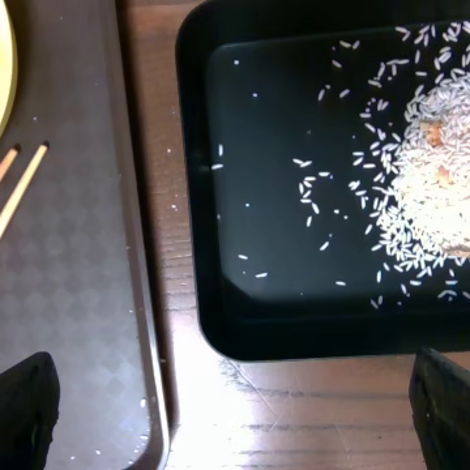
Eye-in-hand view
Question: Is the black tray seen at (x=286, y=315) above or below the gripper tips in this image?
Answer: Above.

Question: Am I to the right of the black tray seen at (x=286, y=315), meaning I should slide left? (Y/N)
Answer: N.

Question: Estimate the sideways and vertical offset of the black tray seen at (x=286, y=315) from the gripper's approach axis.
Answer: Right: 37 mm, then down: 84 mm.

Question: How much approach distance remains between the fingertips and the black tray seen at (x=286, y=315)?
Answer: 146 mm.

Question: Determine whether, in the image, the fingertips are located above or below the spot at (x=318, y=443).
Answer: Above.

